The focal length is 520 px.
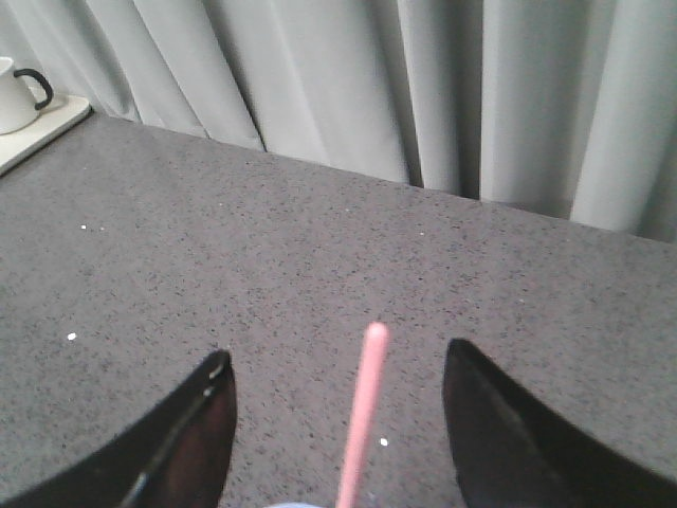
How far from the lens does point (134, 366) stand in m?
0.45

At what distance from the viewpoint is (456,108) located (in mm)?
479

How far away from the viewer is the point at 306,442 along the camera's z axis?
1.208 ft

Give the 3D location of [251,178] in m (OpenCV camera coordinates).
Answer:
(-0.098, -0.074, 0.608)

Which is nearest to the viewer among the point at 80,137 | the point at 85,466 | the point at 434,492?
the point at 85,466

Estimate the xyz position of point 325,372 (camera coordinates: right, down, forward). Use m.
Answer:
(-0.008, 0.101, 0.406)

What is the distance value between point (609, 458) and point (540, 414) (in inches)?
0.52

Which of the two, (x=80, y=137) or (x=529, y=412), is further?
(x=80, y=137)

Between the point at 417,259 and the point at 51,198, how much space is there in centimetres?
47.6

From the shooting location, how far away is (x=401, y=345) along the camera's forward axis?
1.345 ft

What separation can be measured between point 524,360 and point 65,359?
1.270 feet

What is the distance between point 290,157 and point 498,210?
25.5 cm

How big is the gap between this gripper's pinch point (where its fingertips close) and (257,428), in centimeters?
29.3

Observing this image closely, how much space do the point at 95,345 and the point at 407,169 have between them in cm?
34.6

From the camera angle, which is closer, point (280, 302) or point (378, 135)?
point (280, 302)

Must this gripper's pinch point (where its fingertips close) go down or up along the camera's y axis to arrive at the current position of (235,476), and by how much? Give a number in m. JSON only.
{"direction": "down", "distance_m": 0.130}

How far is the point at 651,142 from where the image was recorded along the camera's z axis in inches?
15.39

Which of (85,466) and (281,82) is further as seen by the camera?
(281,82)

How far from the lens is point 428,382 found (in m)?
0.38

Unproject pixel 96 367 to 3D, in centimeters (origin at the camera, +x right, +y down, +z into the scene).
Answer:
(-20.6, 10.9, 45.3)

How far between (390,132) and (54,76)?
1.903ft

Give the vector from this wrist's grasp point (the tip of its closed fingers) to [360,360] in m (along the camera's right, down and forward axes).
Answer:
(0.017, 0.061, 0.290)

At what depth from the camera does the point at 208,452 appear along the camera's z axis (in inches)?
3.59

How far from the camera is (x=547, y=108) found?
43.7 centimetres

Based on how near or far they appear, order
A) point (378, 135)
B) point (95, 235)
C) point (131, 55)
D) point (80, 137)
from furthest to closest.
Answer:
point (80, 137)
point (131, 55)
point (95, 235)
point (378, 135)

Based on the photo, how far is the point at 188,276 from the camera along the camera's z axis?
1.678ft

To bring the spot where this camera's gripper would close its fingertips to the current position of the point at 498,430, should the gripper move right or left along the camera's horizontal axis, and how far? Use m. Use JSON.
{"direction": "right", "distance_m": 0.023}
